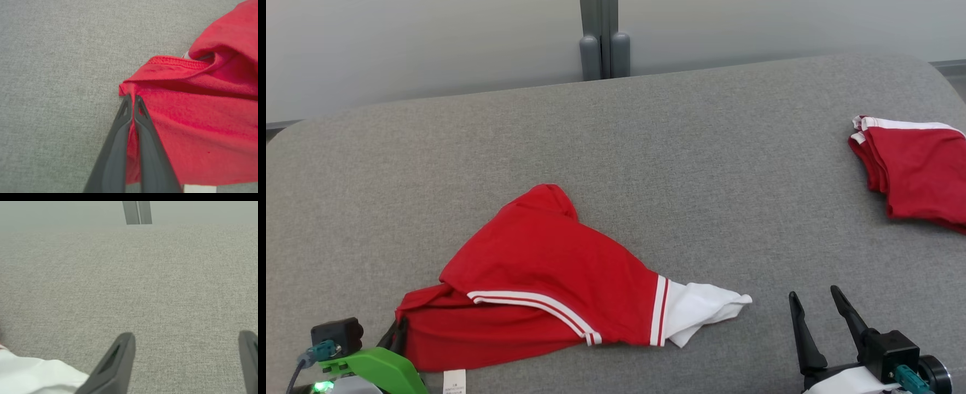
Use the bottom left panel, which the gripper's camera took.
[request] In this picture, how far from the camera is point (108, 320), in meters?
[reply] 0.249 meters
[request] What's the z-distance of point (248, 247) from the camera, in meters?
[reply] 0.325 meters
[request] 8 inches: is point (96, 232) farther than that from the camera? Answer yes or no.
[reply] yes
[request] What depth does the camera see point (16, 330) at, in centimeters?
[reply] 26.0 centimeters
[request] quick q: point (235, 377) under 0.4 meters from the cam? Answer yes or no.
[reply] yes
